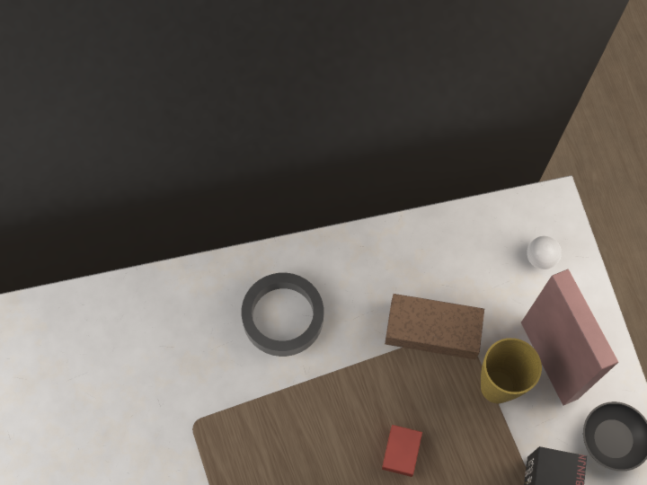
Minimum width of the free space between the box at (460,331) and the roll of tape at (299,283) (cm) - 8.0 centimetres
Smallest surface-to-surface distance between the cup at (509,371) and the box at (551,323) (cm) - 3.2 centimetres
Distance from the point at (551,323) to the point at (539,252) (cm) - 12.7 centimetres
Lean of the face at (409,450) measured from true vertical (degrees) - 90°
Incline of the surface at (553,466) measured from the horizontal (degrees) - 0°
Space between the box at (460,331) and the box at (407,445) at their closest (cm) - 10.1 centimetres
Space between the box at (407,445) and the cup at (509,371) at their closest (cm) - 8.8 centimetres
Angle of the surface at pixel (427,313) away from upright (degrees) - 90°
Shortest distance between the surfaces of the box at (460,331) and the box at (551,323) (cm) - 5.1 centimetres
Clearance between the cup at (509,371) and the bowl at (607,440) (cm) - 8.4 centimetres
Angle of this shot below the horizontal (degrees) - 68°
